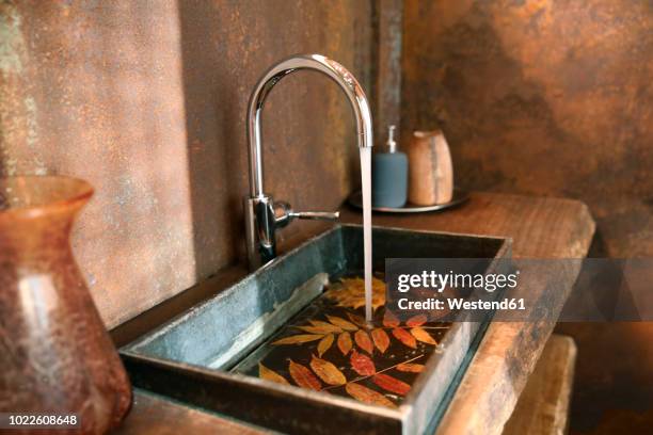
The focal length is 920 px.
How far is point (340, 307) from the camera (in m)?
1.401
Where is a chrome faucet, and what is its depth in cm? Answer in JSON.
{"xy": [261, 202], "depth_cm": 137.4}
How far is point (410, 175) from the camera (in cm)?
176.3
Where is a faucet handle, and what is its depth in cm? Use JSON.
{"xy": [292, 214], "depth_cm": 144.8}
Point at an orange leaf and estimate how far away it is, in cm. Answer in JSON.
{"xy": [299, 339], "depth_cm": 129.2}
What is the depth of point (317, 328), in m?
1.325
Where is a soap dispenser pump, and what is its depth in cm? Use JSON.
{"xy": [389, 175], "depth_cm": 171.7}
